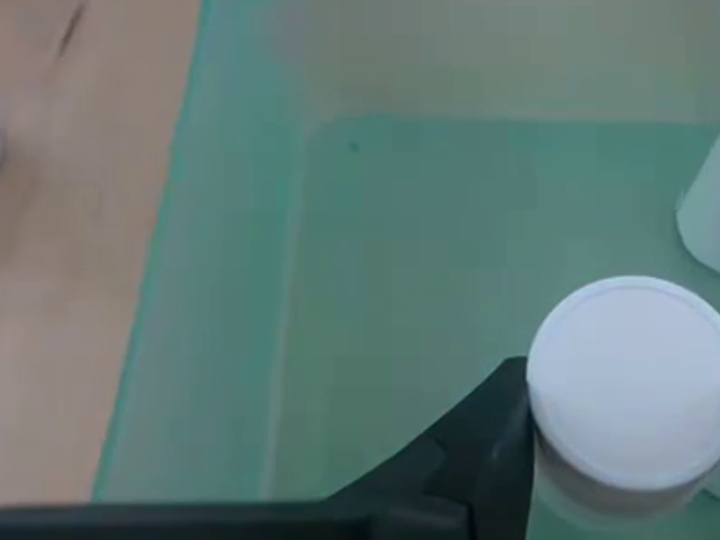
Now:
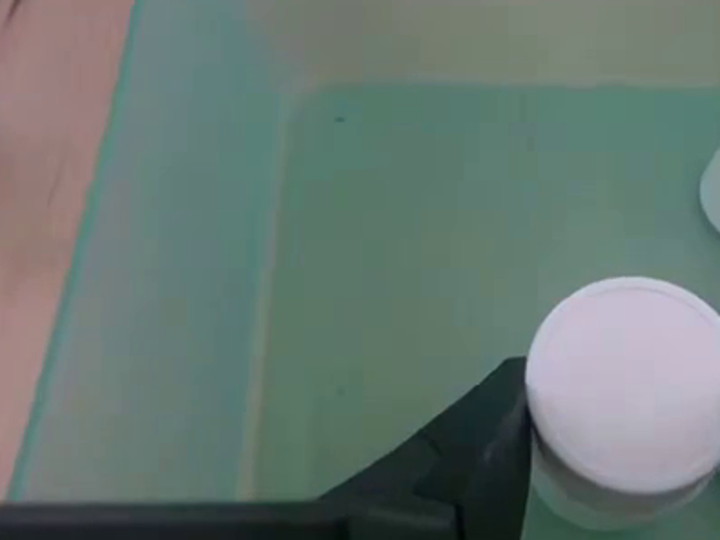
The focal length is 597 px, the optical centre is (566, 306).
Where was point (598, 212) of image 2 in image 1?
[584, 237]
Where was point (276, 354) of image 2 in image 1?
[293, 364]
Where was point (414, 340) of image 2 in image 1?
[417, 352]
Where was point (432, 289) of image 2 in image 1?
[434, 306]
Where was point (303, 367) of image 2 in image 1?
[318, 376]
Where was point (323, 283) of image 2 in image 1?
[336, 301]
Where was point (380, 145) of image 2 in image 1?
[386, 175]
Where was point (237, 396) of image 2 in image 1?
[260, 401]
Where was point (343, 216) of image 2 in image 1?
[354, 240]
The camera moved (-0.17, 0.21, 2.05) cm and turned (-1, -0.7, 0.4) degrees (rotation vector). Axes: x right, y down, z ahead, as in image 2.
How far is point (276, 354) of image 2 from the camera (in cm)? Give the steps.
Same point in image 1: (293, 364)
Lens distortion: small
Without the rotation = (293, 364) rotated by (1, 0.7, -0.4) degrees = (303, 355)
Shift in x = 303 − 276 = 27 px
Pixels from centre = 303 − 566 = -263 px
Depth = (focal length × move right − pixels from centre × move ahead) ÷ shift = (597 × (-0.17) − (-263) × 2.05) ÷ 27 = (-101.49 − (-539.15)) ÷ 27 = 437.66 ÷ 27 = 16.2 cm
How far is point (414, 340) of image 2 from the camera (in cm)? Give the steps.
Same point in image 1: (417, 352)
Lens distortion: small
Without the rotation = (417, 352) rotated by (1, 0.7, -0.4) degrees = (425, 342)
Shift in x = 425 − 414 = 11 px
Pixels from centre = 425 − 566 = -141 px
Depth = (focal length × move right − pixels from centre × move ahead) ÷ shift = (597 × (-0.17) − (-141) × 2.05) ÷ 11 = (-101.49 − (-289.05)) ÷ 11 = 187.56 ÷ 11 = 17.1 cm
